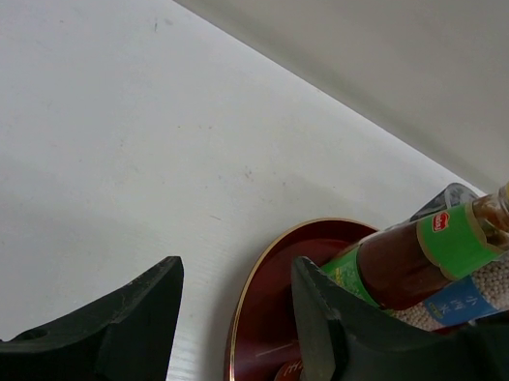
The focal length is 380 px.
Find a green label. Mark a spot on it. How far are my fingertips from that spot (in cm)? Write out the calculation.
Where the fingertips would meet: at (235, 265), depth ≈ 14.9 cm
Green label: at (451, 236), depth ≈ 20.7 cm
Ahead = object depth - fingertip depth = 20.7 - 14.9 = 5.8 cm
Right of the fingertips ≈ 11.7 cm
Down from the fingertips ≈ -0.9 cm
Total distance = √(ahead² + right² + down²) = √(5.8² + 11.7² + (-0.9)²) = 13.1 cm
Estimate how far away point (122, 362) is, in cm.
8.3
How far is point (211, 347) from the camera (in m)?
0.26
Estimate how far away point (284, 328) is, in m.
0.30
